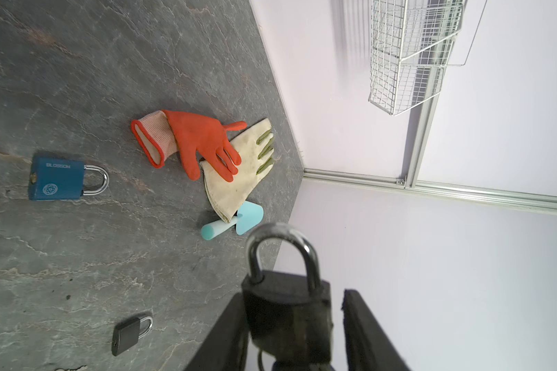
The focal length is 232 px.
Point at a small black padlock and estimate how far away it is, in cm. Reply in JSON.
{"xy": [129, 334], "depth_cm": 30.5}
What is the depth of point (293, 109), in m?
0.732
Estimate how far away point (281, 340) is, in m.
0.083
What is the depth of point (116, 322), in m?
0.299
